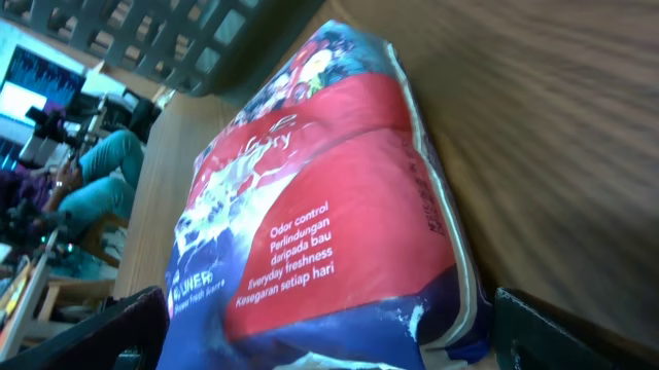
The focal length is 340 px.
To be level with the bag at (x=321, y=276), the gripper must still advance 0.5 cm.
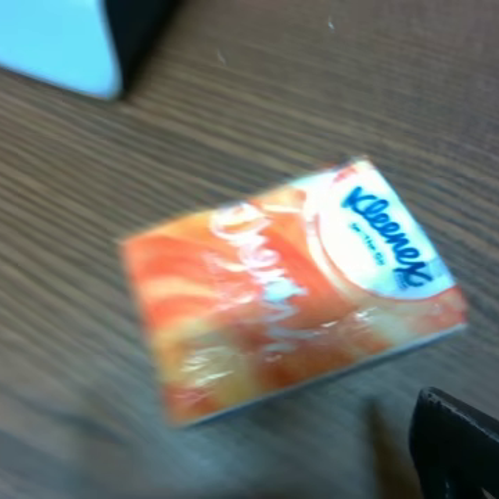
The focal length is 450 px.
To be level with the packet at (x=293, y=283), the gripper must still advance 2.3 cm.
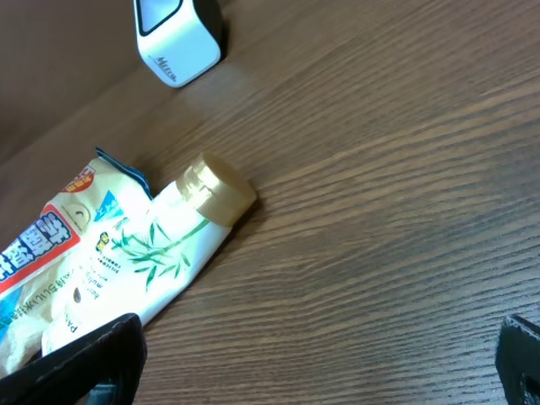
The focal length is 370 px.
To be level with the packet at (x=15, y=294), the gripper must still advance 16.0 cm.
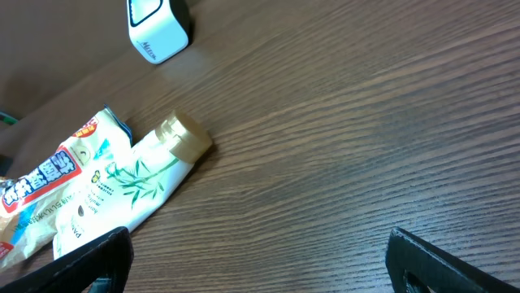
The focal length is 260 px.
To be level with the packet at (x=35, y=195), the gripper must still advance 17.2 cm.
